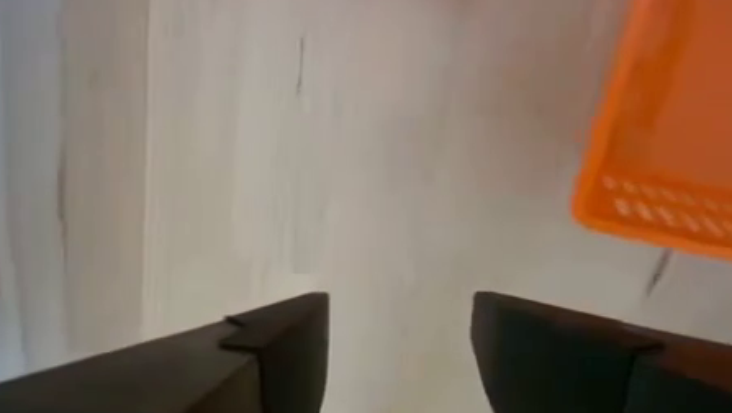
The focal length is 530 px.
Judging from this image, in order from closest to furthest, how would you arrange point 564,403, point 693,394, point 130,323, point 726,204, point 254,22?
point 693,394 → point 564,403 → point 726,204 → point 254,22 → point 130,323

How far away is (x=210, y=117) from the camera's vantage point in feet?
0.824

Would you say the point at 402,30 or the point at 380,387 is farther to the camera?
the point at 380,387

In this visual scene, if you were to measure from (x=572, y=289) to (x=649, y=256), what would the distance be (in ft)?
0.111

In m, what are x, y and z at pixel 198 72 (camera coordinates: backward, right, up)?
(-0.248, -0.078, 0.062)

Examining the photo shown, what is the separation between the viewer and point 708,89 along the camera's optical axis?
0.209 m

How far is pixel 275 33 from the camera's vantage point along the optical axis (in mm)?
237

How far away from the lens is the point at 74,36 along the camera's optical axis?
257 mm

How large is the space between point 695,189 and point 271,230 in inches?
7.22

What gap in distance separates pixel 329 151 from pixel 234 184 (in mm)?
51

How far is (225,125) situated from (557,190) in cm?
15.3

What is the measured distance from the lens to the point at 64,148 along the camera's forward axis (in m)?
0.270

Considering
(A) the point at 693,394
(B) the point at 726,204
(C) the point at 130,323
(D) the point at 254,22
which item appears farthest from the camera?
(C) the point at 130,323

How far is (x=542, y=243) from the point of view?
23.3 centimetres

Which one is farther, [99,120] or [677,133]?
[99,120]

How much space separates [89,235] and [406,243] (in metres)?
0.170

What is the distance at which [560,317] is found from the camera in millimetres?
83

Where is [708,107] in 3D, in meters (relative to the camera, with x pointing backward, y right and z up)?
(-0.210, 0.133, 0.038)

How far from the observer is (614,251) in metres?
0.228

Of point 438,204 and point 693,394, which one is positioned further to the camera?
point 438,204

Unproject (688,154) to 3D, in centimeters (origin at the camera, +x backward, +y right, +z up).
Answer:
(-21.5, 12.8, 2.0)

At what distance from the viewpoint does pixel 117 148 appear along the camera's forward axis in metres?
0.264
